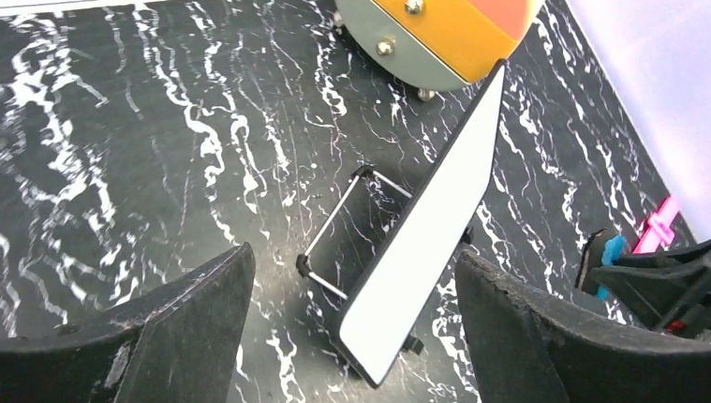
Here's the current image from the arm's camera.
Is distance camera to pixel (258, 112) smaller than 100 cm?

yes

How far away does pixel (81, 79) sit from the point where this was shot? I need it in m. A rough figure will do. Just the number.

0.43

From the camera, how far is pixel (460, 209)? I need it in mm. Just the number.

430

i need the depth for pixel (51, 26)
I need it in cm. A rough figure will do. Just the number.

44

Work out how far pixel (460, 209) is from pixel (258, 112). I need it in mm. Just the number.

263

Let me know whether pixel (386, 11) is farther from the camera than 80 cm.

no

